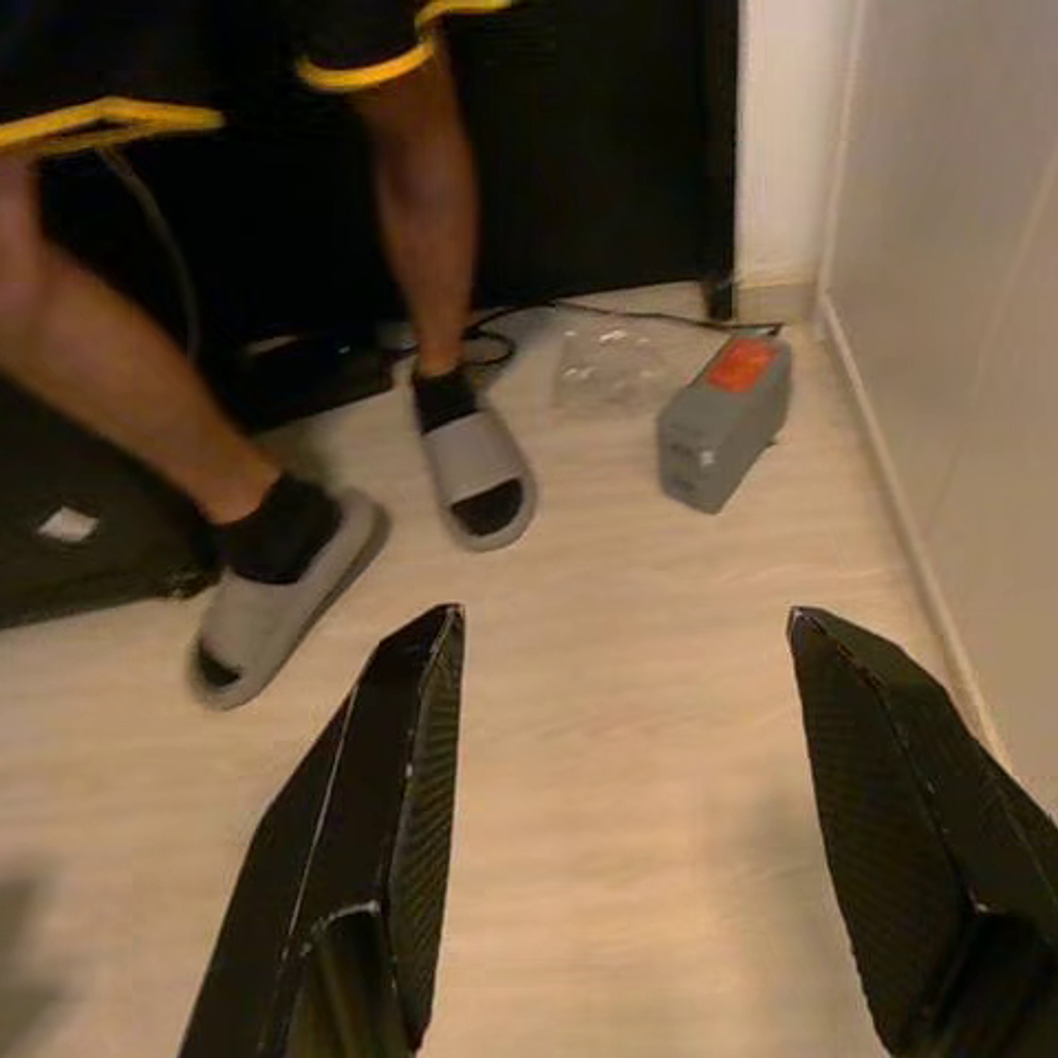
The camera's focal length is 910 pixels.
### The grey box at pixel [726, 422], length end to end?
20.2 cm

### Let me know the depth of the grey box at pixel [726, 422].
90.2 cm

